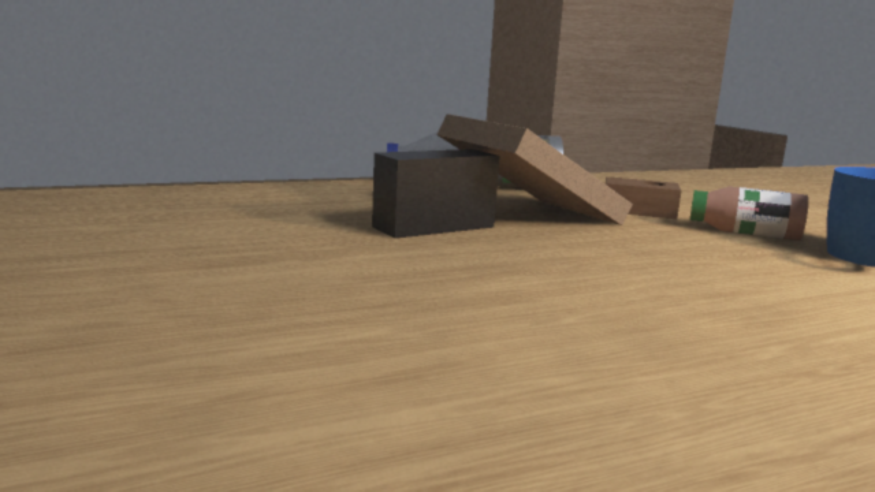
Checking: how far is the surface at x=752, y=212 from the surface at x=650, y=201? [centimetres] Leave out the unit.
10.6
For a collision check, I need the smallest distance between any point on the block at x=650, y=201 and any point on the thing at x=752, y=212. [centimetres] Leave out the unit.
1.8
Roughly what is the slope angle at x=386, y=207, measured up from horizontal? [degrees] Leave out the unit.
90
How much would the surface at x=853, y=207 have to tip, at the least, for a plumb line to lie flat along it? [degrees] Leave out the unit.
2
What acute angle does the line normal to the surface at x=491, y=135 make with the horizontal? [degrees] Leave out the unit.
28
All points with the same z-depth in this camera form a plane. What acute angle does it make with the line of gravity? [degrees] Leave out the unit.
15
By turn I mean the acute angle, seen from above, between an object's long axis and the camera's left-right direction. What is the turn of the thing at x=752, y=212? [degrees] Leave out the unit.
20
